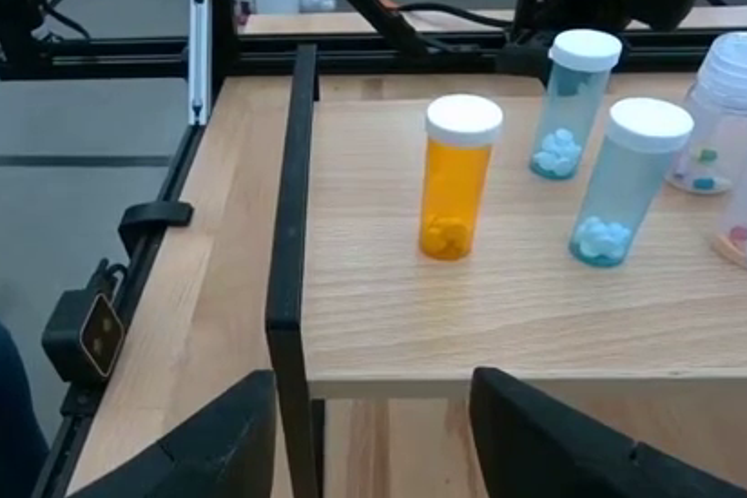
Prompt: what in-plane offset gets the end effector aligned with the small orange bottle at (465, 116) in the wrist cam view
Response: 4.1 cm right and 4.0 cm up in the end effector's frame.

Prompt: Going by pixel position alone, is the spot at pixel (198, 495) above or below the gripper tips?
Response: The spot at pixel (198, 495) appears below the gripper tips in the 2D image.

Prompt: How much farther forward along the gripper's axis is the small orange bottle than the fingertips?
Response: I'd say 11.7 cm.

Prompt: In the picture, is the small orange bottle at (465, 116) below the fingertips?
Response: No.

